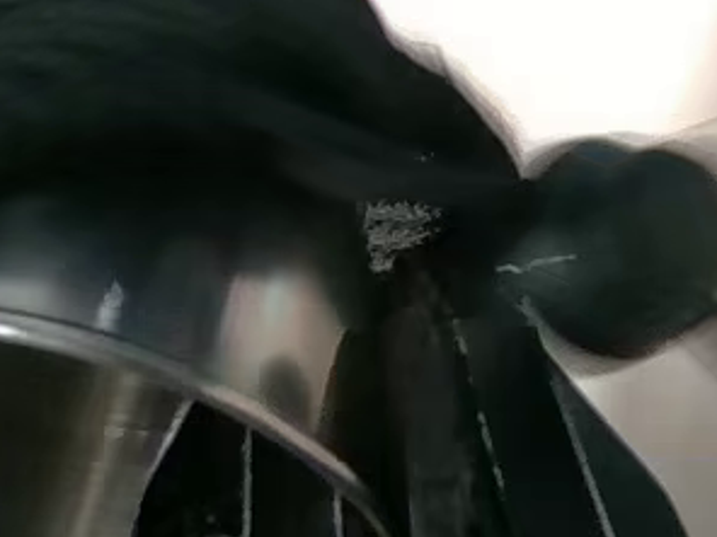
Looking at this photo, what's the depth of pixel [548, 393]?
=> 7.1 cm.
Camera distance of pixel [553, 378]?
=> 7.2 cm.
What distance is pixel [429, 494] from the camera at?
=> 6.5 cm.
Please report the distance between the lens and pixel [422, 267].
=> 7.7 cm.
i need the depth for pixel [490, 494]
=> 6.5 cm.
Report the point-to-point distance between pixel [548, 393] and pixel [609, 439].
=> 0.5 cm.
